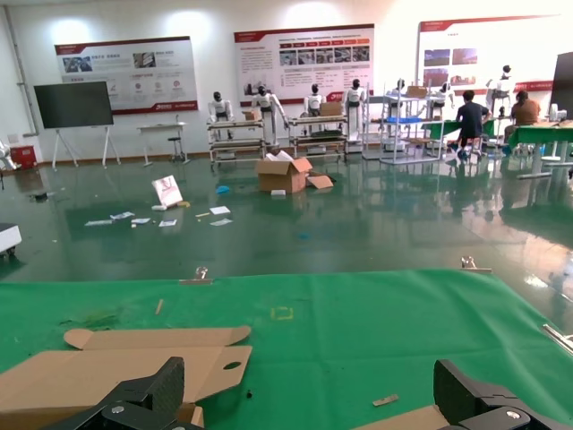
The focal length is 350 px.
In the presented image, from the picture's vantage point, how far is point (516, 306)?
1.985 ft

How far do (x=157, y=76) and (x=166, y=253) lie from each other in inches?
212.54

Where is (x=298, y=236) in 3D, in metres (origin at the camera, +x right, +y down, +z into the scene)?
(0.094, 0.184, 3.287)

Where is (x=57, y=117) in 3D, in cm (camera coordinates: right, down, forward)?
(-457.0, -196.9, 687.4)

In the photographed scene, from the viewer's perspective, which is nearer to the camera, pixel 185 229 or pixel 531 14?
pixel 185 229

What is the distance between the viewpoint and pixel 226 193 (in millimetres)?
4808

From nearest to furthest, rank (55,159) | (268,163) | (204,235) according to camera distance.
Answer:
(204,235)
(268,163)
(55,159)

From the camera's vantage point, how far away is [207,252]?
118.12 inches

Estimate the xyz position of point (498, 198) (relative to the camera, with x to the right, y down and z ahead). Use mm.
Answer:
(2601, -233, 4316)

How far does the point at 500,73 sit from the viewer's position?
6591 mm

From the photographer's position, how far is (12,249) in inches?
123.62

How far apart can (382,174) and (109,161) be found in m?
5.655

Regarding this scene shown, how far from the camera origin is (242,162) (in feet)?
22.737

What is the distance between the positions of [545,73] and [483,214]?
4.734 meters

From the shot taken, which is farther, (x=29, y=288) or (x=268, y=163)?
(x=268, y=163)

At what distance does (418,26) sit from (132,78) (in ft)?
18.763

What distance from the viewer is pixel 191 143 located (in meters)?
7.487

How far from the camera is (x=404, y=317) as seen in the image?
597 millimetres

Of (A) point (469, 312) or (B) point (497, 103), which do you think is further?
(B) point (497, 103)

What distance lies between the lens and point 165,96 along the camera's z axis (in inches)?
282.97

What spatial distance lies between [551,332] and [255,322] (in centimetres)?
46.8

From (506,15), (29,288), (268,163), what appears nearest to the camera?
(29,288)

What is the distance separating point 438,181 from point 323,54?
361.2 centimetres
